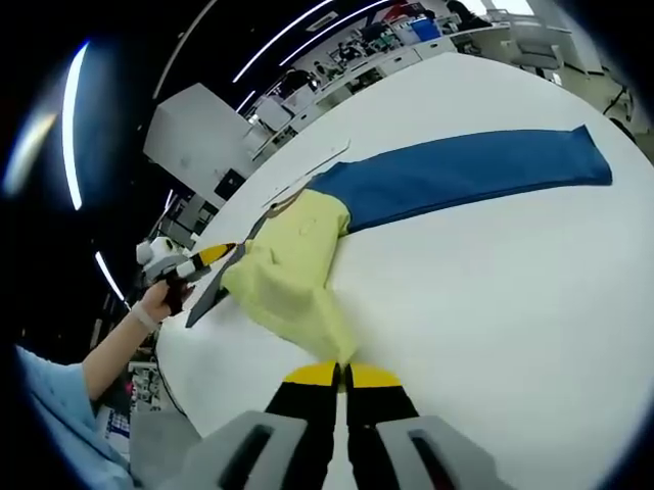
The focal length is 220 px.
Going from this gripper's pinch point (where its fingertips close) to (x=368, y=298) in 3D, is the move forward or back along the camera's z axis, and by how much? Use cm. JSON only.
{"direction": "forward", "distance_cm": 4.8}

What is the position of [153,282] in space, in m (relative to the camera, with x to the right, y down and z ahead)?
(-0.327, 0.039, 0.276)

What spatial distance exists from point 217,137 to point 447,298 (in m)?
3.221

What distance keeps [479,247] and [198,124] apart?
3.326 meters

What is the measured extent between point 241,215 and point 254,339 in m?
0.563

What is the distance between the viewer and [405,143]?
26.3cm

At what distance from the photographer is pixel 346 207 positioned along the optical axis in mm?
256

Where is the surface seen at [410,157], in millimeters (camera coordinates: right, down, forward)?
(90, -128, 237)

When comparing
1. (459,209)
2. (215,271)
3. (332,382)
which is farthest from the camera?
(215,271)

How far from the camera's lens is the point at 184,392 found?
0.346 meters

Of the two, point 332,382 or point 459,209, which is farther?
point 459,209

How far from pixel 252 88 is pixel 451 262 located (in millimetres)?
6074

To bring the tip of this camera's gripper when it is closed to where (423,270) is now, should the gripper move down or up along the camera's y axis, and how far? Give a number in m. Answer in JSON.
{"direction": "up", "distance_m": 0.048}

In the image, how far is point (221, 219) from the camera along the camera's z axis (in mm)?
1046

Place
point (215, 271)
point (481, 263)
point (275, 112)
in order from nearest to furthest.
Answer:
1. point (481, 263)
2. point (215, 271)
3. point (275, 112)

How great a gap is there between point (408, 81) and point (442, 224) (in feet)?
1.870

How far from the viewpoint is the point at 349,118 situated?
1.663 feet

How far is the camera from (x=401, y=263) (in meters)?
0.172

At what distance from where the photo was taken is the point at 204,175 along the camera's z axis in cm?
250.4

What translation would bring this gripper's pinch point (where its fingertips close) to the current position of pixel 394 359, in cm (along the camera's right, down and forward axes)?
(2.7, 1.3, 0.5)

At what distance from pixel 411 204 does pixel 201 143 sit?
3131 millimetres

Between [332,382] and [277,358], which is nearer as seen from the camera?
[332,382]

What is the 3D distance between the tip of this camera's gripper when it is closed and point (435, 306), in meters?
0.060

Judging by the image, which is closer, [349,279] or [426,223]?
[426,223]

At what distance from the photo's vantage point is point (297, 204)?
36.4 cm

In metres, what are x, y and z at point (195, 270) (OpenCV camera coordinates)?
(-0.237, 0.017, 0.301)

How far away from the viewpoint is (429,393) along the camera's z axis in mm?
104
